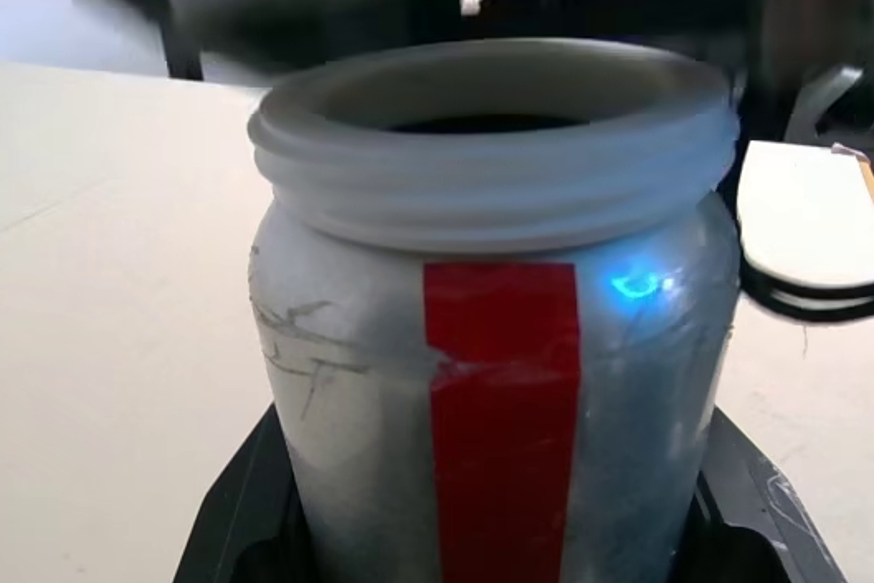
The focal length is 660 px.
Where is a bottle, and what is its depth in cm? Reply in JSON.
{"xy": [498, 435], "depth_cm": 6.9}
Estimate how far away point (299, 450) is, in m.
0.08
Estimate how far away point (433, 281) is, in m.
0.06
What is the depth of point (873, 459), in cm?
25.5
